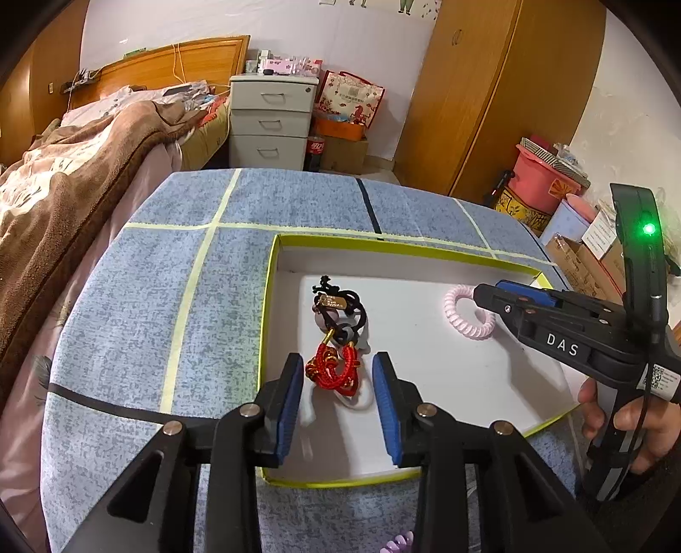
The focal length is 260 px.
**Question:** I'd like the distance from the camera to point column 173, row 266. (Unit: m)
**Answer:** About 0.175m

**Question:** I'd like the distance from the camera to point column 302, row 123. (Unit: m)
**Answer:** About 1.037m

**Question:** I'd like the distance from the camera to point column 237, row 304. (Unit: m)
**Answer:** About 0.168m

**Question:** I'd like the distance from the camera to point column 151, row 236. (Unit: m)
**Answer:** About 0.192m

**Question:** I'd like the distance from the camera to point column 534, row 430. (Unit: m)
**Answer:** About 0.129m

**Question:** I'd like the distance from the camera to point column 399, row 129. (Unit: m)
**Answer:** About 1.481m

